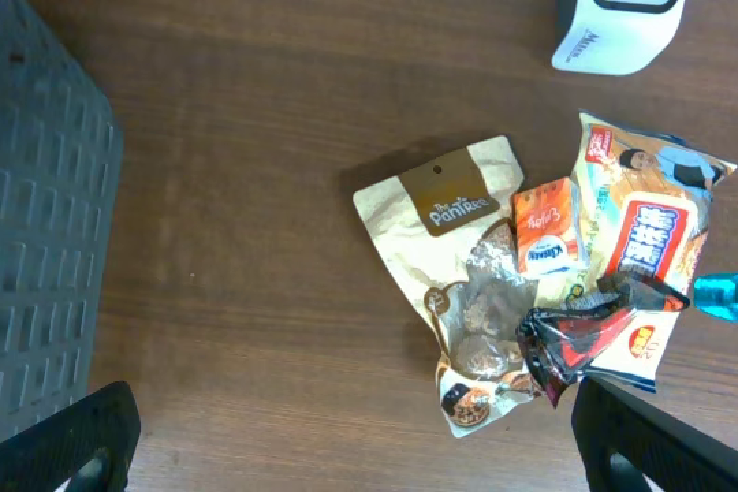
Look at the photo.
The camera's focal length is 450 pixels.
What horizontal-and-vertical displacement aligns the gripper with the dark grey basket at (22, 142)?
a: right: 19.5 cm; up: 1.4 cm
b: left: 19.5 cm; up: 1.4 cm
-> b
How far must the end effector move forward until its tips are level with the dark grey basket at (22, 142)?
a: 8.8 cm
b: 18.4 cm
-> b
